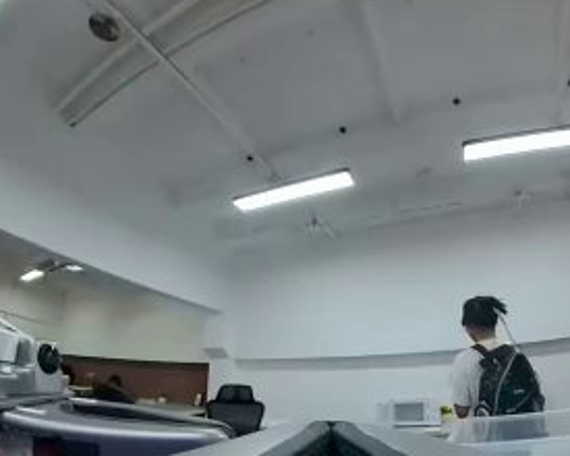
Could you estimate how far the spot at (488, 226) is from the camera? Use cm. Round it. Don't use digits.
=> three hundred twenty-four centimetres
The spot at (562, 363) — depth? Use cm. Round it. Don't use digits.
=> two hundred twenty-six centimetres
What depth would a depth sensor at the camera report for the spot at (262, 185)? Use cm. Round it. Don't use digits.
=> three hundred sixty-two centimetres
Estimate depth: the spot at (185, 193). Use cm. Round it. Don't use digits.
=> three hundred ninety-four centimetres
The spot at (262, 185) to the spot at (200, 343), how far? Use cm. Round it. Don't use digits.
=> two hundred sixty-six centimetres
